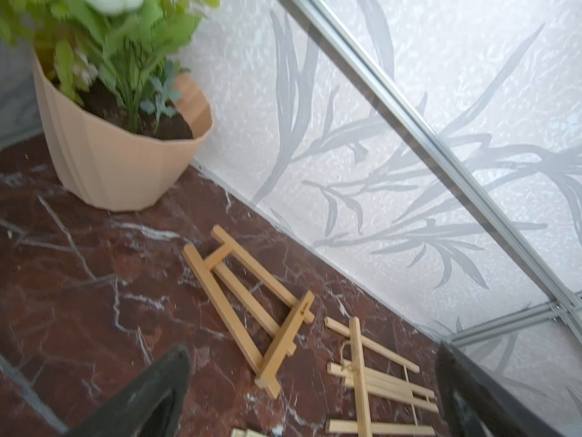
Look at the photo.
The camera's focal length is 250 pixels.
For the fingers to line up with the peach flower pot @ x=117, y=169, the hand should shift 10 inches left.
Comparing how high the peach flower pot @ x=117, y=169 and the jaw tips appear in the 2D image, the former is higher.
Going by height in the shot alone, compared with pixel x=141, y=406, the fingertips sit higher.
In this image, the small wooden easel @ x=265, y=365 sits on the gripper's left.
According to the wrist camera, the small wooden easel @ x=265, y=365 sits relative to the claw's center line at 11 inches down.
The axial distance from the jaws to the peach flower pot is 10 inches.
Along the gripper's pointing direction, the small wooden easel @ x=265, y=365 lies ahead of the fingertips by 7 inches.
